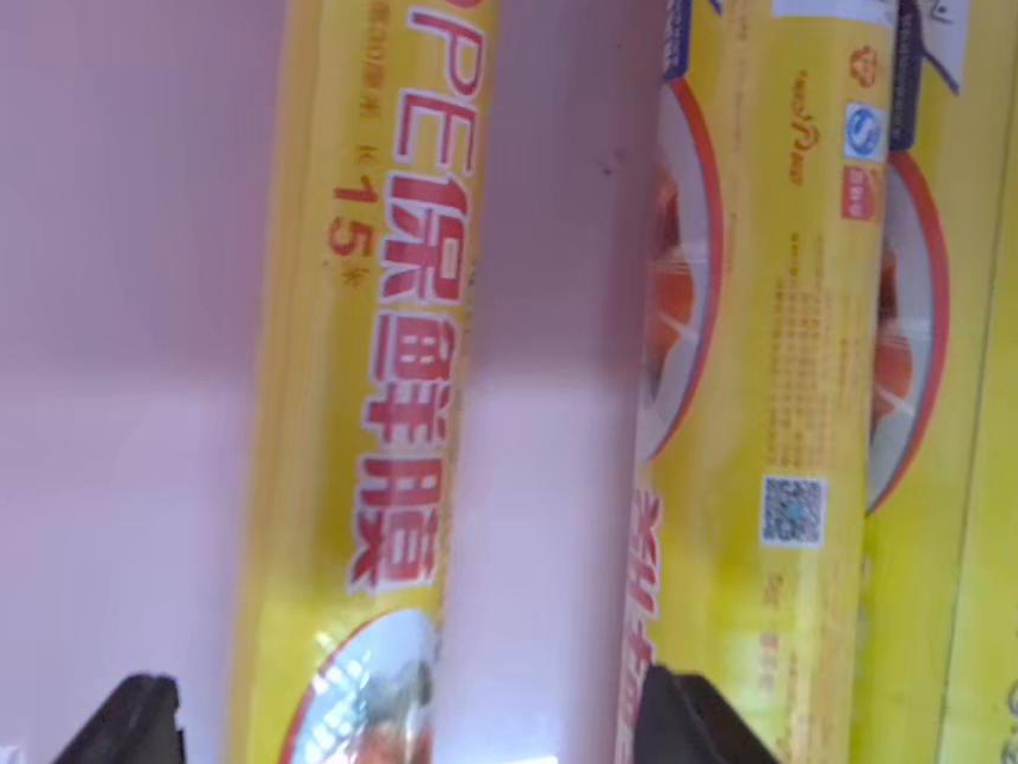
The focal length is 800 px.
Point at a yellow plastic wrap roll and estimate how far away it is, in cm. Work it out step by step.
Location: (389, 41)
Edges: (265, 299), (466, 318)
Size in pixels = √((466 - 265)² + (318 - 299)²) = 202 px
Actual size ≈ 3.6 cm
Distance from the camera = focal length × actual size / size in pixels = 800 × 3.6 / 202 = 14.3 cm
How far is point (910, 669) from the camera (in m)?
0.145
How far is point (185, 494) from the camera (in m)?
0.171
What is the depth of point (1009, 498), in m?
0.142
